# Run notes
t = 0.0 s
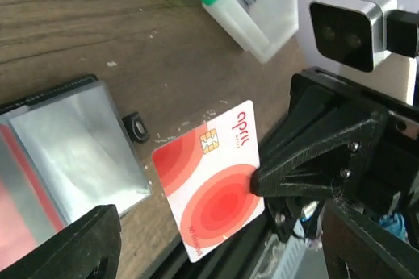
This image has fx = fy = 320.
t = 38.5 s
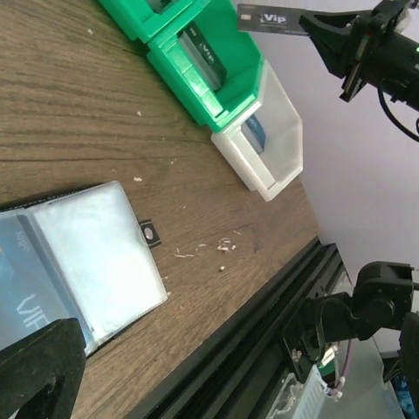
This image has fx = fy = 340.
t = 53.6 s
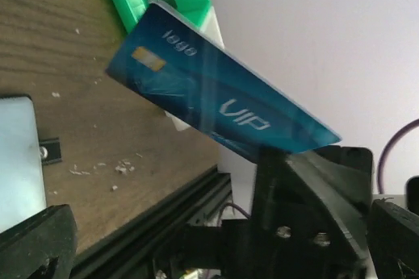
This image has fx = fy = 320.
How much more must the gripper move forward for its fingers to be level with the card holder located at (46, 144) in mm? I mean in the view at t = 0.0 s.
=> approx. 94 mm
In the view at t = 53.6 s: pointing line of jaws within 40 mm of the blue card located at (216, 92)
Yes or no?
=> yes
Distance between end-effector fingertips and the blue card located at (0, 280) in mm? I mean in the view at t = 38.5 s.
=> approx. 146 mm
